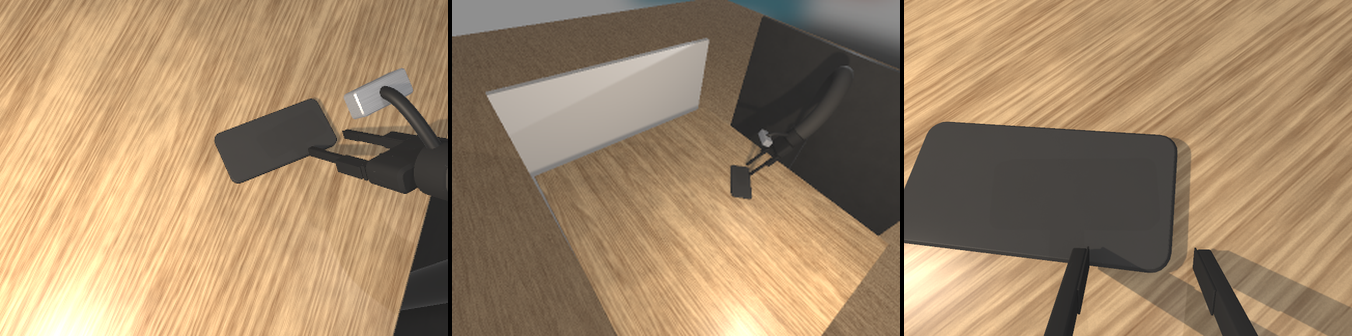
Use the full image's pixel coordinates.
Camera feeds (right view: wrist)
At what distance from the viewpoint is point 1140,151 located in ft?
0.536

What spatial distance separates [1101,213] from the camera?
0.499 feet

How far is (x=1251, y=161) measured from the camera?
16.4cm

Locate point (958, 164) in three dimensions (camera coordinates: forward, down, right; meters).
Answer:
(0.170, -0.002, -0.101)

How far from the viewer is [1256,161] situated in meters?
0.164

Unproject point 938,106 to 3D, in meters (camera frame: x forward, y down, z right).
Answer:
(0.198, -0.043, -0.131)

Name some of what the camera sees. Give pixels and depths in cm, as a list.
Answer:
- phone [1044,194]: 15.9 cm

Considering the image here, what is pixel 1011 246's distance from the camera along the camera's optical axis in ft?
0.490

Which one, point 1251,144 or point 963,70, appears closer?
point 1251,144

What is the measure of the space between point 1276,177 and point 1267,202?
0.016 metres

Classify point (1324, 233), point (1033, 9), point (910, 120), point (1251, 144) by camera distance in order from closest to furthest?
point (1324, 233) → point (1251, 144) → point (910, 120) → point (1033, 9)

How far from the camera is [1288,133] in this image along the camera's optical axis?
168 millimetres

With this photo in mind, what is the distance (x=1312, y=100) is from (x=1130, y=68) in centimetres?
11.6

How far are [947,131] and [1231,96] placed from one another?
18.1 cm

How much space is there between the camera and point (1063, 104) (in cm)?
19.0

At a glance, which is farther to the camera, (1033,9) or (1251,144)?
(1033,9)

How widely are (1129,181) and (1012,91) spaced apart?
10.9 cm

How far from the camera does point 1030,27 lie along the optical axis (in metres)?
0.219
